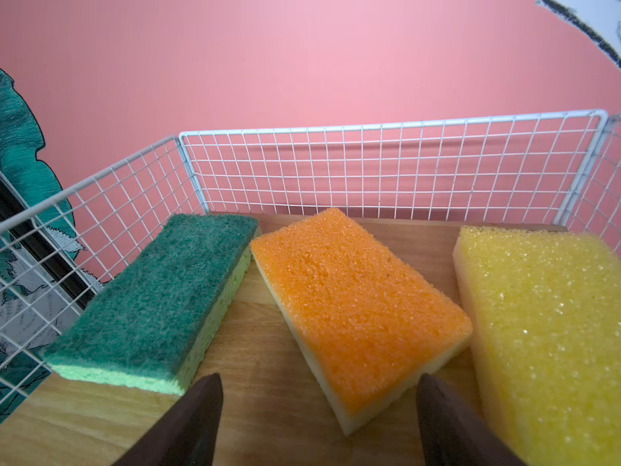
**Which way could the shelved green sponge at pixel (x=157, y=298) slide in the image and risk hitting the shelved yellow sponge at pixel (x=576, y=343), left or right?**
right

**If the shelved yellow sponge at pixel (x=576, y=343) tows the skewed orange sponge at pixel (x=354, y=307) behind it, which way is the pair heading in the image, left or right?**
right

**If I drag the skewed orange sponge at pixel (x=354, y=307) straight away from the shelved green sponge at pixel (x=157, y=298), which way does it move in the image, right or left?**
right

